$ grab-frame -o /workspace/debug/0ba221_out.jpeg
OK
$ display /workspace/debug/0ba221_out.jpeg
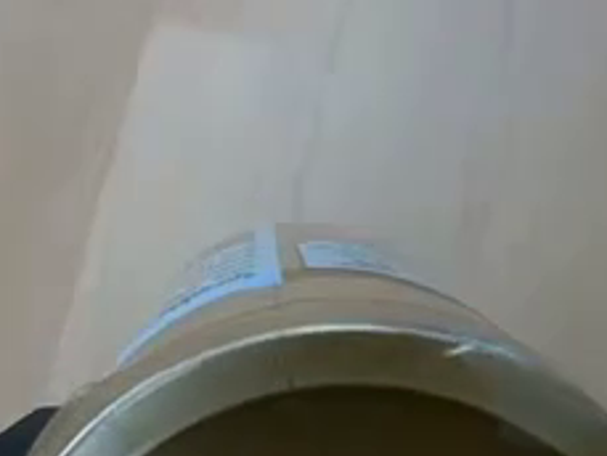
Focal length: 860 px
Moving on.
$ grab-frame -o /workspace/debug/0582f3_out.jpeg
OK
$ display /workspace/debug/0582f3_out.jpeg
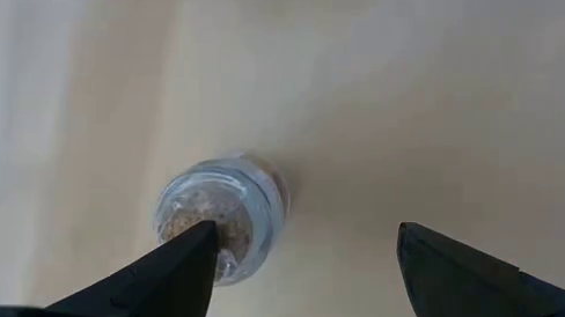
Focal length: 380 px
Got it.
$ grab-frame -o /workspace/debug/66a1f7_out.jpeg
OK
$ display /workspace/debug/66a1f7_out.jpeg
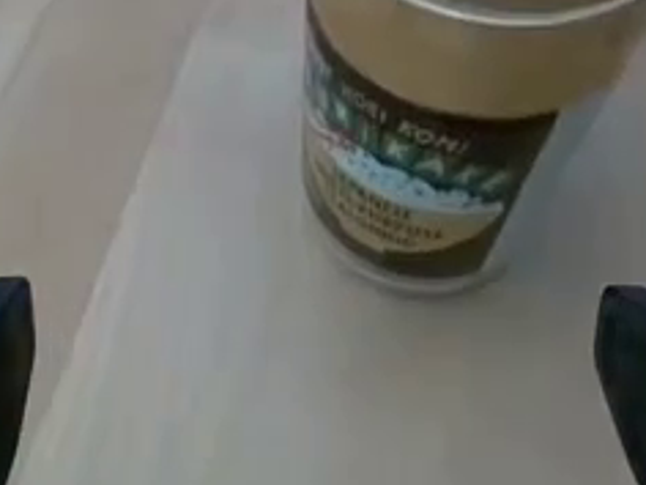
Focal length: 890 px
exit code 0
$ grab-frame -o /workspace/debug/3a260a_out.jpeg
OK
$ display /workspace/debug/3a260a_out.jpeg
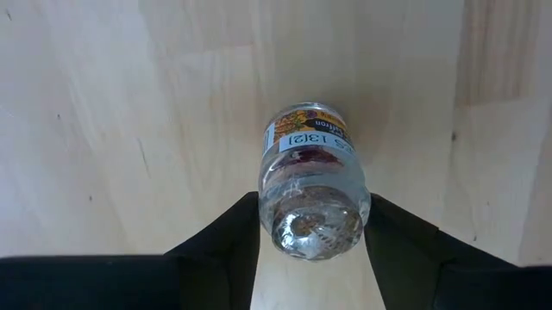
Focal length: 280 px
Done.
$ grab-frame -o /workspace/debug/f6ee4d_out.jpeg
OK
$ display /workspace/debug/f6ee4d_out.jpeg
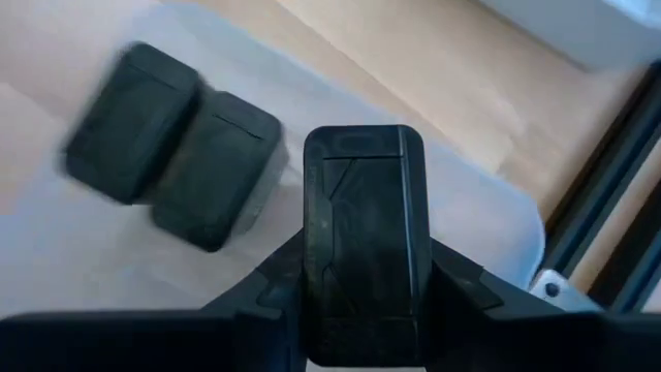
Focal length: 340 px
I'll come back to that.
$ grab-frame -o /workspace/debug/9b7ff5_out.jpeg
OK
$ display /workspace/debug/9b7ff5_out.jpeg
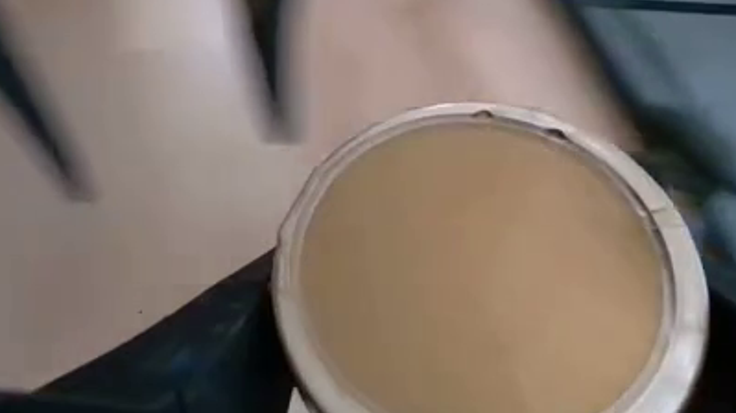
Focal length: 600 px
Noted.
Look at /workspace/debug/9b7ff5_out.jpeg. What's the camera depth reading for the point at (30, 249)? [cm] The camera is 28.5 centimetres from the point at (30, 249).
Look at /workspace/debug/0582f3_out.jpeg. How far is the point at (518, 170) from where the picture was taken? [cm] The depth is 14.7 centimetres.
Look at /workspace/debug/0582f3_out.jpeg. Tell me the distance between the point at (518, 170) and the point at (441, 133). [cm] Straight line: 3.2 centimetres.
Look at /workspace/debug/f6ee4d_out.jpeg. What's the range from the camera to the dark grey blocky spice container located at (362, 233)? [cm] The camera is 8.0 centimetres from the dark grey blocky spice container located at (362, 233).
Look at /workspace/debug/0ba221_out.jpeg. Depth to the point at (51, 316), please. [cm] It's 20.6 centimetres away.
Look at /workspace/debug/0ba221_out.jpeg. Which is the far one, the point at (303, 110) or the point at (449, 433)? The point at (303, 110) is deeper.
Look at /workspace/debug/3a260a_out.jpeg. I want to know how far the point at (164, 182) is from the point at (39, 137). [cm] Roughly 6.5 centimetres in a straight line.
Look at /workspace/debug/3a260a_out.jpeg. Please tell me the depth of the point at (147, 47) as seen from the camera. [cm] Approximately 12.5 centimetres.
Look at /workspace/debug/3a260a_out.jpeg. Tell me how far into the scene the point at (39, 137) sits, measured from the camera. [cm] Around 14.0 centimetres.
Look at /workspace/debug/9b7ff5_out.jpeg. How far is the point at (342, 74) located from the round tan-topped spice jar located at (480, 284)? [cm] Close to 32.9 centimetres.
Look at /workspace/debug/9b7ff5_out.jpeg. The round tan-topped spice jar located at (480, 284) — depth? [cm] 8.2 centimetres.
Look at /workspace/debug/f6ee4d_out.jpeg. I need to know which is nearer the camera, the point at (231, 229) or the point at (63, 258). The point at (231, 229), I think.
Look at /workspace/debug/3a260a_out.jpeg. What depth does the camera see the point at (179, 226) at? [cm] 15.8 centimetres or so.
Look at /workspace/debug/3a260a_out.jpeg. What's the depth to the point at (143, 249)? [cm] It's about 16.4 centimetres away.
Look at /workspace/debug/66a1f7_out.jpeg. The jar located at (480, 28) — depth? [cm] 12.4 centimetres, roughly.
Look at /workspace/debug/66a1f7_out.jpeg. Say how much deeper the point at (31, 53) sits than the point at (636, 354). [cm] The point at (31, 53) sits 14.8 centimetres further back.
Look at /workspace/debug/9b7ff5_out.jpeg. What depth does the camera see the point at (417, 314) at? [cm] The depth is 8.0 centimetres.
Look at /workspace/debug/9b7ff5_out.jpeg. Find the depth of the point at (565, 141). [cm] Its depth is about 9.2 centimetres.
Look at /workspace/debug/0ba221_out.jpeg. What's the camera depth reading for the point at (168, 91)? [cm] 21.6 centimetres.
